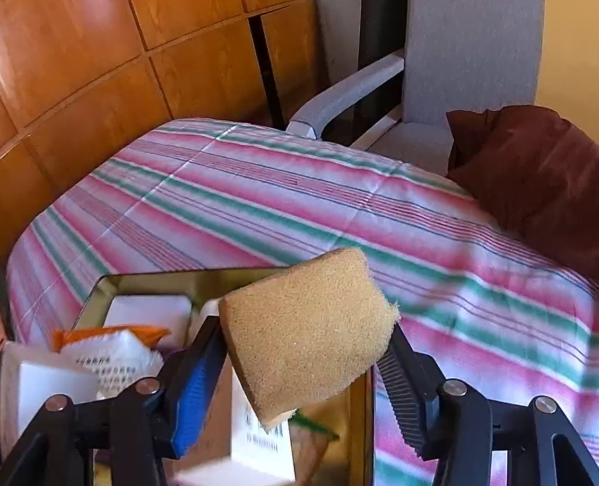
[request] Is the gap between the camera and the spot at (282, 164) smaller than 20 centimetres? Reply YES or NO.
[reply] NO
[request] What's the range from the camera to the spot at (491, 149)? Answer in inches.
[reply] Depth: 13.3 inches.
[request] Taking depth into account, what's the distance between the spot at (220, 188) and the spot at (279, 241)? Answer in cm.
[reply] Around 15.2 centimetres, point to point.
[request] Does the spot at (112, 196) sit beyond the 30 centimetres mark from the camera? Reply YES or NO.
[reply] YES
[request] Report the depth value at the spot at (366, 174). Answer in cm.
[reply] About 40.9 centimetres from the camera.
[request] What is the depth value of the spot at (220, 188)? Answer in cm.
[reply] Looks like 45.6 centimetres.
